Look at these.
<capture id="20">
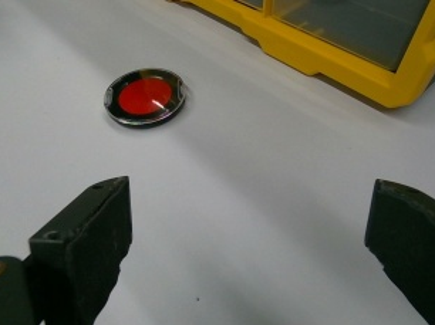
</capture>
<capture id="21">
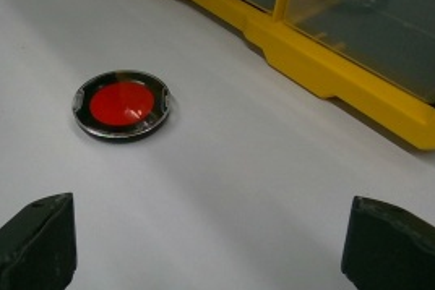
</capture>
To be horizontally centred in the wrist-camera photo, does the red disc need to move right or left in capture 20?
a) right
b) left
a
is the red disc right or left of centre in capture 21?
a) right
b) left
b
